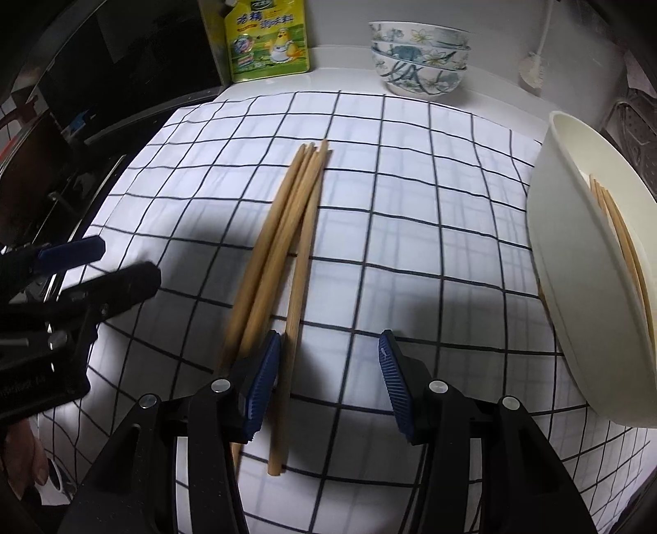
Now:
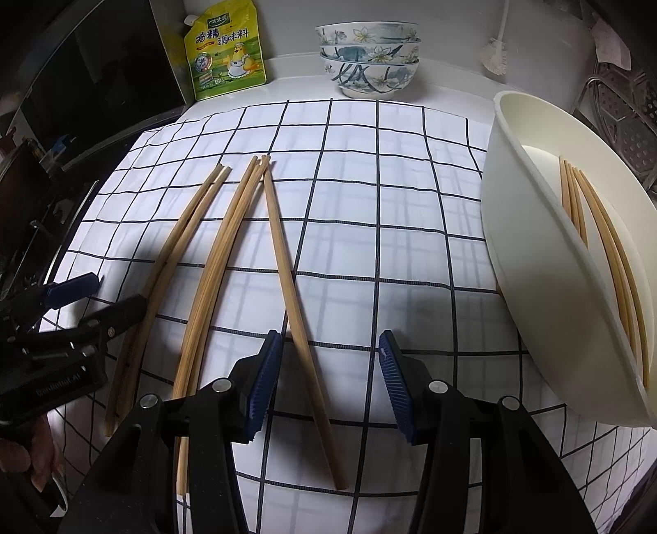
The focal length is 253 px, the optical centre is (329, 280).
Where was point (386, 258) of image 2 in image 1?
[449, 257]
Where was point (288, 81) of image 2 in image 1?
[331, 71]
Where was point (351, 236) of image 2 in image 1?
[416, 233]
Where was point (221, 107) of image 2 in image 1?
[264, 90]
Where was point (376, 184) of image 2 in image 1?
[434, 184]
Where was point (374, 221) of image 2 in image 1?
[436, 220]
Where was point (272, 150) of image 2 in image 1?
[327, 139]
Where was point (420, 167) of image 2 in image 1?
[472, 172]
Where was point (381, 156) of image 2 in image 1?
[436, 158]
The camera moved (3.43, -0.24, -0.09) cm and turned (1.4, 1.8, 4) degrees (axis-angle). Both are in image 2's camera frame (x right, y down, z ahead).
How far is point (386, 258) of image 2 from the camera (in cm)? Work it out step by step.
In image 1: (449, 257)
Lens distortion: too large to triangulate
Estimated depth ≈ 14.6 cm
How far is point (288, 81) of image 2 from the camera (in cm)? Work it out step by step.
In image 1: (331, 71)
Lens distortion: too large to triangulate
Estimated depth ≈ 29.1 cm
